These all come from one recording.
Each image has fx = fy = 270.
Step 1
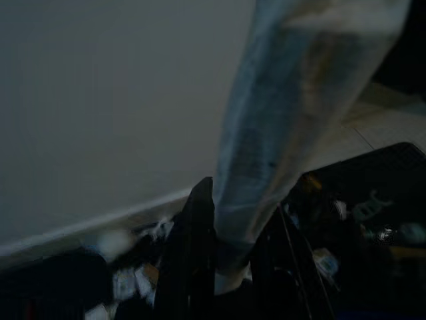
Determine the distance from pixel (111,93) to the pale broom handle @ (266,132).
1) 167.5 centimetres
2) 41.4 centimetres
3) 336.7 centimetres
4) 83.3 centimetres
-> 2) 41.4 centimetres
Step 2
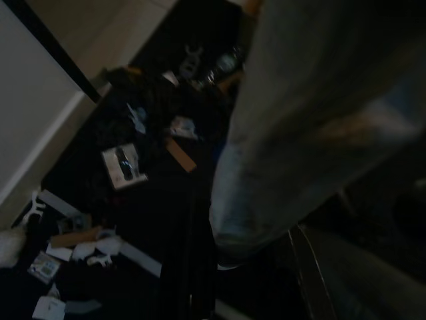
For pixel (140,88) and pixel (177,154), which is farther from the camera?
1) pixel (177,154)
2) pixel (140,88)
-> 1) pixel (177,154)
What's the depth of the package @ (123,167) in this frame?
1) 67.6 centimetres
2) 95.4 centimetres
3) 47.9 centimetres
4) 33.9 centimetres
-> 1) 67.6 centimetres
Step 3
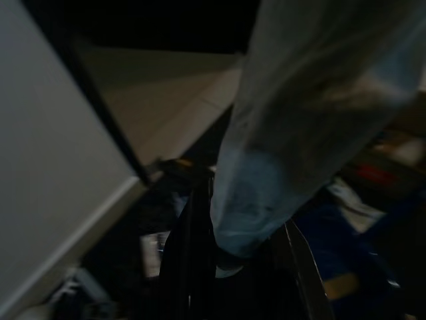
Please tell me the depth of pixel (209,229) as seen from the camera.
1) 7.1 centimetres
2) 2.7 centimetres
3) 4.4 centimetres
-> 1) 7.1 centimetres
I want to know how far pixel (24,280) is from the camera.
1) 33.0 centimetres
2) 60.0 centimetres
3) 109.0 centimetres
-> 2) 60.0 centimetres
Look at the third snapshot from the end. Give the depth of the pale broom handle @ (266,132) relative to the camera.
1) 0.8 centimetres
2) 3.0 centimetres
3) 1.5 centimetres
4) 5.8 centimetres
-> 4) 5.8 centimetres
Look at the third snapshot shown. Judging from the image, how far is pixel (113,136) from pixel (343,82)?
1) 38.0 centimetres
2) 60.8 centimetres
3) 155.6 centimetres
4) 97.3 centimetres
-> 2) 60.8 centimetres
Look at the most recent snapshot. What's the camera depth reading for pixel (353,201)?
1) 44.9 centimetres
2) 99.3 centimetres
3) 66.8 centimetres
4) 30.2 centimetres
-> 3) 66.8 centimetres
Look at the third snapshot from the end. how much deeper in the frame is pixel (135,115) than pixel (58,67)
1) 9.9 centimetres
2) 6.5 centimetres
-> 1) 9.9 centimetres
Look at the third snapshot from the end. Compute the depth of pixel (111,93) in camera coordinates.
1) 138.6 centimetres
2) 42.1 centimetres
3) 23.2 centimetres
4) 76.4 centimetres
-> 2) 42.1 centimetres
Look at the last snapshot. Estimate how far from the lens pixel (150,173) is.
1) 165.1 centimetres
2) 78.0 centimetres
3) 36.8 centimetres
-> 2) 78.0 centimetres
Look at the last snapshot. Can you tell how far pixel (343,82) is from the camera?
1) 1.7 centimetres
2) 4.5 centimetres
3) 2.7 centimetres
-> 2) 4.5 centimetres
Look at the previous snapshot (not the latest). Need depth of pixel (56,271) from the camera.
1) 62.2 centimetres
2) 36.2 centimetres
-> 1) 62.2 centimetres
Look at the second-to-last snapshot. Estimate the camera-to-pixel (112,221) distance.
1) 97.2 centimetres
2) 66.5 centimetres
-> 2) 66.5 centimetres
